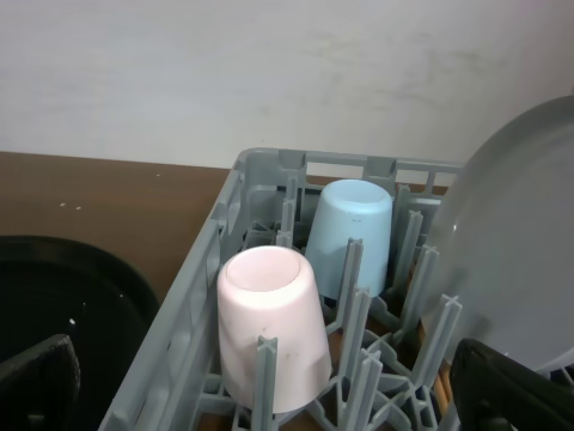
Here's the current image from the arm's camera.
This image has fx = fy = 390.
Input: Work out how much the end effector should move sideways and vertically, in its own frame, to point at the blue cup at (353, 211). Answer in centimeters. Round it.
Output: To line the gripper up with the blue cup at (353, 211) in its own frame, it should move 7 cm to the right and 5 cm down.
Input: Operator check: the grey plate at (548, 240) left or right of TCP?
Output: Relative to the gripper, the grey plate at (548, 240) is on the right.
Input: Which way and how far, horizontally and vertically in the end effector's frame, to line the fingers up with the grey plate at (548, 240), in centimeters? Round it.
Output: To line the gripper up with the grey plate at (548, 240) in its own frame, it should move 18 cm to the right and 4 cm down.
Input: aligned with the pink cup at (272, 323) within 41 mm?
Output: No.
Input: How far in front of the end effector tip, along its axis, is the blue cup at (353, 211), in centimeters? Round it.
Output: Ignoring sideways offset, the blue cup at (353, 211) is ahead of the fingertips along the tool axis by 21 cm.
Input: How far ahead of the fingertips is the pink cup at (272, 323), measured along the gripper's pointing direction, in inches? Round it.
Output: To be level with the pink cup at (272, 323), the gripper must still advance 4 in.
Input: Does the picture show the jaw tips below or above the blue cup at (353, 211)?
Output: The jaw tips appear below the blue cup at (353, 211) in the picture.
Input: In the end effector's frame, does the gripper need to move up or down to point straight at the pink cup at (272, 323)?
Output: In the tool frame, the vertical direction toward the pink cup at (272, 323) is down.
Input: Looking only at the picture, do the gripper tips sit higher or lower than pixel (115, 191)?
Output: In the picture, the gripper tips appear lower than pixel (115, 191).
